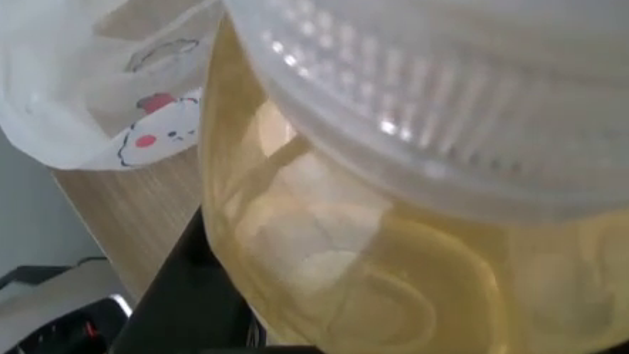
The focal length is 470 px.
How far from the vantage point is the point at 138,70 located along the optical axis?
43.1cm

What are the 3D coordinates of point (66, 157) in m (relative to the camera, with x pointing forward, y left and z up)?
(0.308, 0.156, 0.013)

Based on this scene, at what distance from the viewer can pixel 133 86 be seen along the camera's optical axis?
1.379 ft

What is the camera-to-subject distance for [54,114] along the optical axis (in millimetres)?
353

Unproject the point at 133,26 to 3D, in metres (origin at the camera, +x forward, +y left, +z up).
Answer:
(0.447, 0.171, 0.144)

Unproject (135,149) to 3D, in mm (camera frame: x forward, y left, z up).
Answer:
(342, 126, 20)

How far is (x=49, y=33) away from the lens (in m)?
0.329

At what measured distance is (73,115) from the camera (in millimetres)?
372

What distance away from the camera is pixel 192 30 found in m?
0.448

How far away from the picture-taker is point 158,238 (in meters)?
0.372

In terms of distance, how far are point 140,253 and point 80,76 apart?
0.511ft

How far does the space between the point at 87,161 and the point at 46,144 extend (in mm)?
26

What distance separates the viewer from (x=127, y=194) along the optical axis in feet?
1.264

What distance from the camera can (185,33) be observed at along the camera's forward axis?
44.8cm
